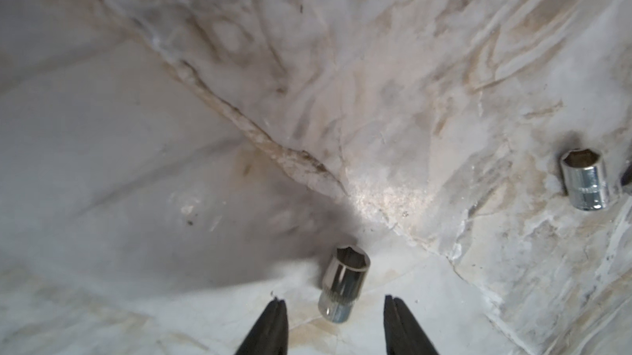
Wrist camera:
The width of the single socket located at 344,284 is 0.015m.
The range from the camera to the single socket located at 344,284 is 0.098m.
